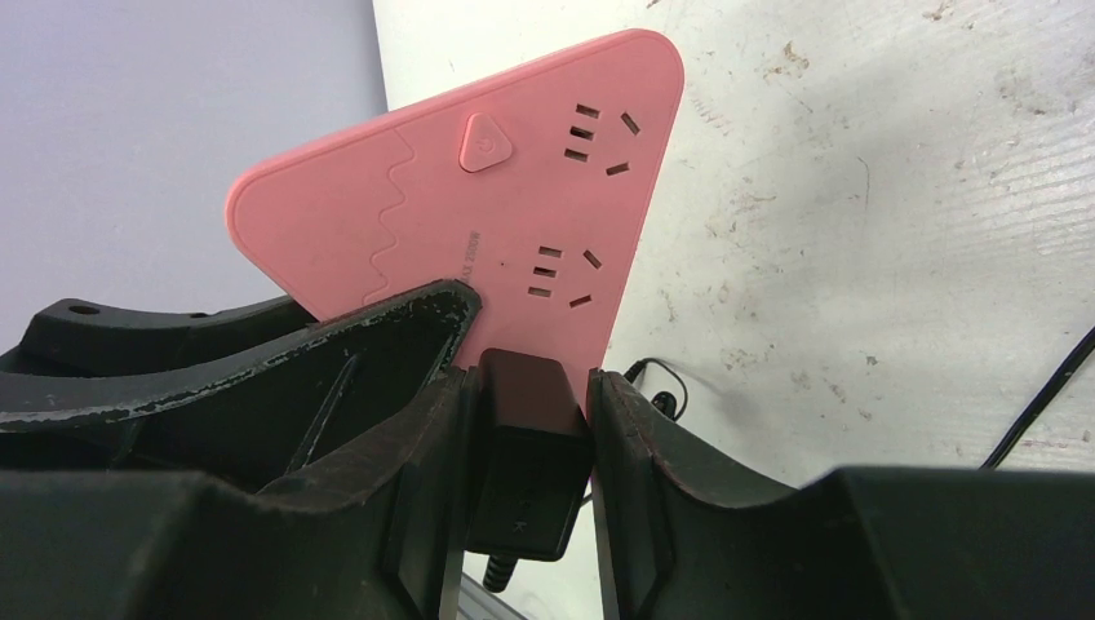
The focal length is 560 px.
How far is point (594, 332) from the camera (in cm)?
18.0
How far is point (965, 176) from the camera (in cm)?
18.5
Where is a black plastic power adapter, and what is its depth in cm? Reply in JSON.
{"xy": [533, 438], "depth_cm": 12.3}
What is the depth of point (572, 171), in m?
0.160
